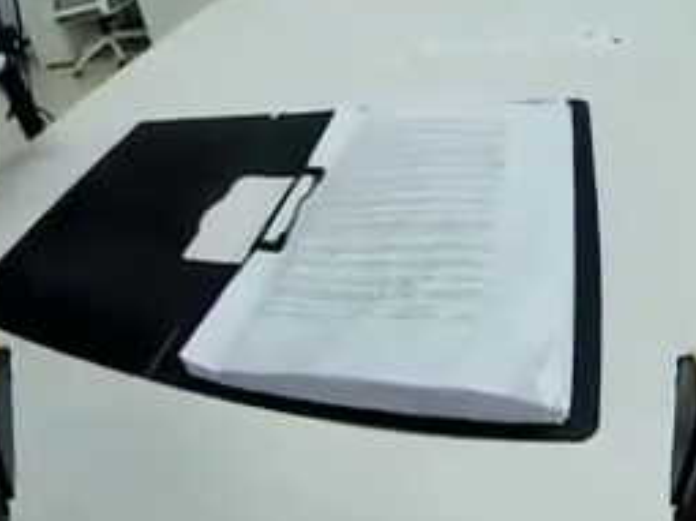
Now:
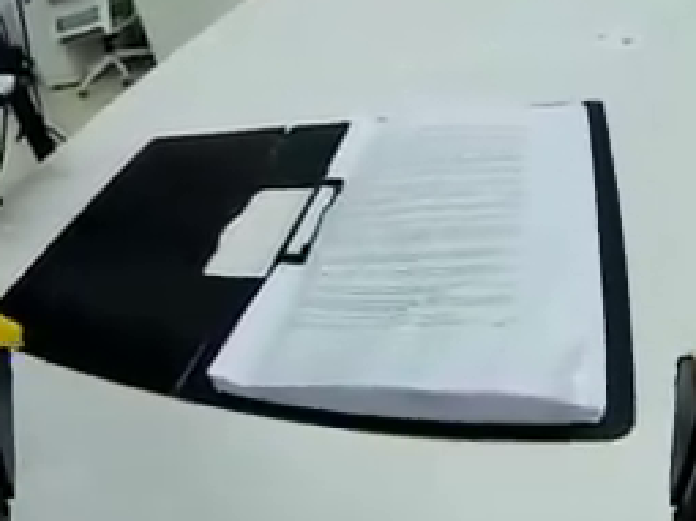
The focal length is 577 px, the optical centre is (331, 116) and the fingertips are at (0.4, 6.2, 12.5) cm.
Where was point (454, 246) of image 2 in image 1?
[429, 240]
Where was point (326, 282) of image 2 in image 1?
[299, 271]
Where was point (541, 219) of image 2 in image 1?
[518, 215]
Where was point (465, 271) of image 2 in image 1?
[438, 264]
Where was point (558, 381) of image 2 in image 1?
[524, 379]
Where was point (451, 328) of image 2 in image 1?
[421, 321]
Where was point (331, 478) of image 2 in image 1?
[305, 469]
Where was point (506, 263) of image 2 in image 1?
[480, 258]
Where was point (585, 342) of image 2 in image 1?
[554, 340]
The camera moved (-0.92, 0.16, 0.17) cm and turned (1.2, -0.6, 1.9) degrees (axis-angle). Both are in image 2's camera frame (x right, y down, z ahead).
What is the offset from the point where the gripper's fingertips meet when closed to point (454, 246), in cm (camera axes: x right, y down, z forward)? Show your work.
Match in image 1: (429, 240)
Lens distortion: too large to triangulate
Estimated depth ~ 34.8 cm
Right of the camera ~ 7.7 cm
Down from the camera ~ 8.2 cm
From the fingertips = (right, down, depth) - fingertips = (7.7, 8.2, 34.8) - (0.4, 6.2, 12.5) = (7.3, 2.0, 22.3) cm
If I closed now, would that point be between the fingertips? no
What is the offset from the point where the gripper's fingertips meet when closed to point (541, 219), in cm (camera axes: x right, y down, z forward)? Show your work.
Match in image 1: (518, 215)
Lens distortion: too large to triangulate
Estimated depth ~ 34.8 cm
Right of the camera ~ 13.4 cm
Down from the camera ~ 6.6 cm
From the fingertips = (right, down, depth) - fingertips = (13.4, 6.6, 34.8) - (0.4, 6.2, 12.5) = (13.0, 0.4, 22.3) cm
If I closed now, would that point be between the fingertips? no
